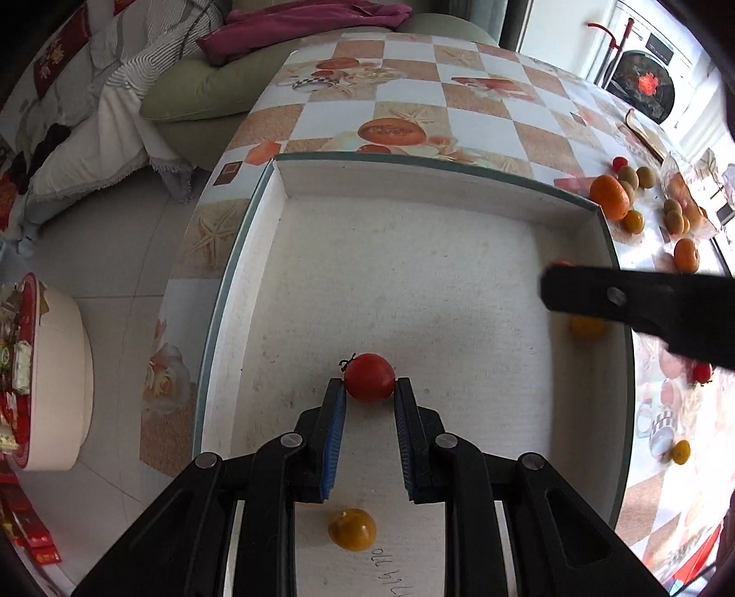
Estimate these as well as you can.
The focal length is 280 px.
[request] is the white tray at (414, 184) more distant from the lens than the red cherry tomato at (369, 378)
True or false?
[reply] True.
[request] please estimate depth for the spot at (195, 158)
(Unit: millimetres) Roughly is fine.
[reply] Around 685 mm.
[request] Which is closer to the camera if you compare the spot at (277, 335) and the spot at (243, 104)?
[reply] The spot at (277, 335).
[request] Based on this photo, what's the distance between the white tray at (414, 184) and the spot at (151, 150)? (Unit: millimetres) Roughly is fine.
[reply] Around 1046 mm.
